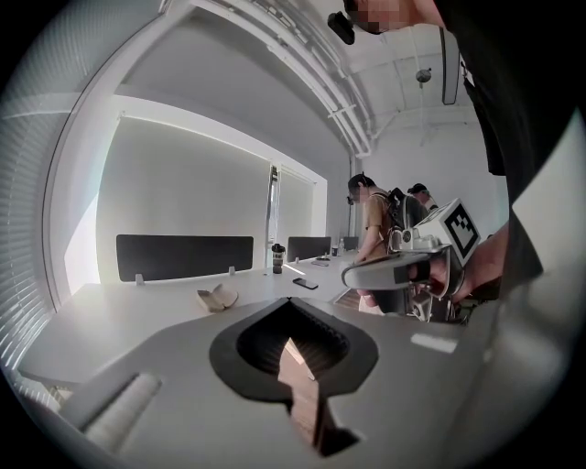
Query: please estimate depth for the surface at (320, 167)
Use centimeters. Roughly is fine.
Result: About 180cm.
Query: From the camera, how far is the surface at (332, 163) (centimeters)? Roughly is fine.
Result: About 211cm.
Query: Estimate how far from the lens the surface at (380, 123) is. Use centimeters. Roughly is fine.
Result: About 240cm.
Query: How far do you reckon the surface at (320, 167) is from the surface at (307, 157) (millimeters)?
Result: About 323mm.
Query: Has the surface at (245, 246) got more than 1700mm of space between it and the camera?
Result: No.
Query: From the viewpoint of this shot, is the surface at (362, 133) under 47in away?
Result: No.
